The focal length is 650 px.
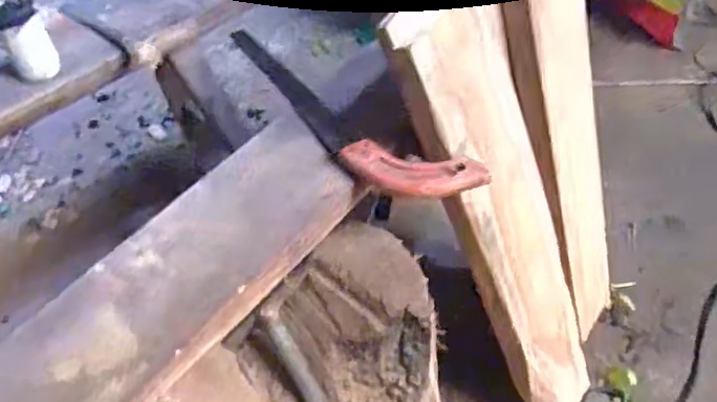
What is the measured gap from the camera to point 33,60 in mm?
852

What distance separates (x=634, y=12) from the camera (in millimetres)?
1596

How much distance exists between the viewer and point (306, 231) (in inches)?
24.96

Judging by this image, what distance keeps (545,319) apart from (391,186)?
0.350 meters

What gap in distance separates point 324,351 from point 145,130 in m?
1.013

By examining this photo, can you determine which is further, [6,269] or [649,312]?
[6,269]

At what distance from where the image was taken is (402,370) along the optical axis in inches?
26.22

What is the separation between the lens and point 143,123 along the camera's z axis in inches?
61.47

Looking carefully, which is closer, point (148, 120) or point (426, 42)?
point (426, 42)

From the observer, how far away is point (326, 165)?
0.692 metres

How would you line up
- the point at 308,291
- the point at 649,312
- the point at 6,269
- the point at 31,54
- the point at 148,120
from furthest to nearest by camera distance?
1. the point at 148,120
2. the point at 6,269
3. the point at 649,312
4. the point at 31,54
5. the point at 308,291

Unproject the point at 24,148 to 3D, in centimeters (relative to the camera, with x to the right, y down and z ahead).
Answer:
(-77.7, -12.3, 150.3)

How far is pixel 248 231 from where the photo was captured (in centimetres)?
63.8

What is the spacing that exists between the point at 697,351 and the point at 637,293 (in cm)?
13.0

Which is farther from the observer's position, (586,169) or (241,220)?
(586,169)

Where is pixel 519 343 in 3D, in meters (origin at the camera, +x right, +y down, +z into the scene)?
(0.204, 0.181, 0.818)

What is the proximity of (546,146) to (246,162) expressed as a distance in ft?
1.241

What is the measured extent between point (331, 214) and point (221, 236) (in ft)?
0.364

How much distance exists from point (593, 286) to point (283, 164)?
58.2cm

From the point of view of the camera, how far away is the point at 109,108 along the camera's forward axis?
161.4 cm

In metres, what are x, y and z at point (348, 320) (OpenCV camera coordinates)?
(-0.011, 0.130, 0.697)

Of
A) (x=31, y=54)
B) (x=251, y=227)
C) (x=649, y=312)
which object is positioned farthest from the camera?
(x=649, y=312)

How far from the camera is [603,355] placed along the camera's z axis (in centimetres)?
103.0
